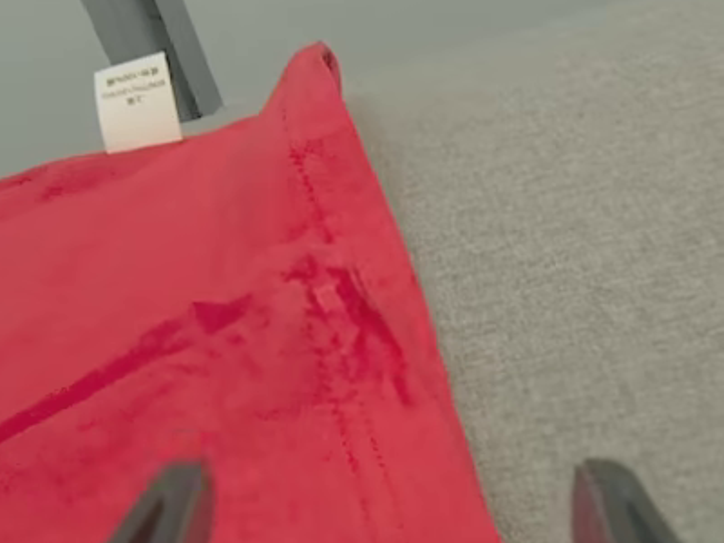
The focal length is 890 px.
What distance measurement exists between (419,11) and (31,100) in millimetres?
286

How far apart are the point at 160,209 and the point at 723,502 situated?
0.17m

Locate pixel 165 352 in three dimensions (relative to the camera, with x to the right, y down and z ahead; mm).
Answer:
(-41, 17, 184)

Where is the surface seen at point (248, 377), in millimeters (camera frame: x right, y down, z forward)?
(-22, 20, 168)

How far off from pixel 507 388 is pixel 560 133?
0.347ft

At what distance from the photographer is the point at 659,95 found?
256mm

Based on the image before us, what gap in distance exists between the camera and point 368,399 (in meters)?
0.15

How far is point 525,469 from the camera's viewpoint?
149mm

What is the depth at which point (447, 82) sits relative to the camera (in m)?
0.31

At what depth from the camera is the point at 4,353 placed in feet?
0.69

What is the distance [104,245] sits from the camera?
0.24m

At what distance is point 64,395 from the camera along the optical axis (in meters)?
0.19

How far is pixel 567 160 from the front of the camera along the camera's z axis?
23.5cm

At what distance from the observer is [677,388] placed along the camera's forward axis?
0.514 feet

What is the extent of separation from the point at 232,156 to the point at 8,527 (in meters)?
0.13

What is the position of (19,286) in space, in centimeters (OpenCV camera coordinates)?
(-9.0, 0.4, 23.8)

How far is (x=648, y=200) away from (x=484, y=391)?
7.1 cm
